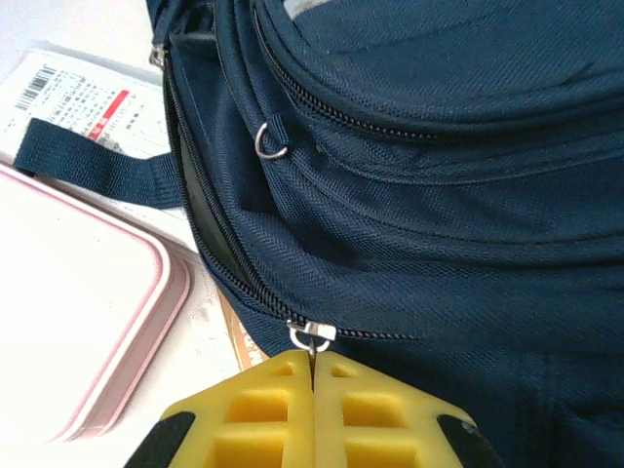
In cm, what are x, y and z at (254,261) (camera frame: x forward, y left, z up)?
(11.7, 1.7, -0.8)

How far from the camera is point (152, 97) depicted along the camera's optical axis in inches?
8.45

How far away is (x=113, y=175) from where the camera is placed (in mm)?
186

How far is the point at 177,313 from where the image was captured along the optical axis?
171 mm

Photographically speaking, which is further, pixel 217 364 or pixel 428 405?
pixel 217 364

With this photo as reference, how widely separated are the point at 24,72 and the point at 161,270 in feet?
0.622

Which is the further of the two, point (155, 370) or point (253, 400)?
point (155, 370)

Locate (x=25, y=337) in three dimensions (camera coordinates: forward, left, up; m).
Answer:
(0.153, 0.115, -0.042)

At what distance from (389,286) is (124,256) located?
0.386ft

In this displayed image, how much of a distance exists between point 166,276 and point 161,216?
3.5 cm

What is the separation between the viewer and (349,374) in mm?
80

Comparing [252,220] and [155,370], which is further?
[155,370]

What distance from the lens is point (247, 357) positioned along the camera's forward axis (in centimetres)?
15.8

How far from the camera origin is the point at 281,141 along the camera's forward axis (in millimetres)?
118

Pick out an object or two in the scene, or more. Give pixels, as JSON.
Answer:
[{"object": "bag", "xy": [439, 194]}]

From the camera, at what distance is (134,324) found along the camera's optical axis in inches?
6.01

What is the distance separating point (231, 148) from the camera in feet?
0.414

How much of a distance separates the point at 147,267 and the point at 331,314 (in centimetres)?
9.3
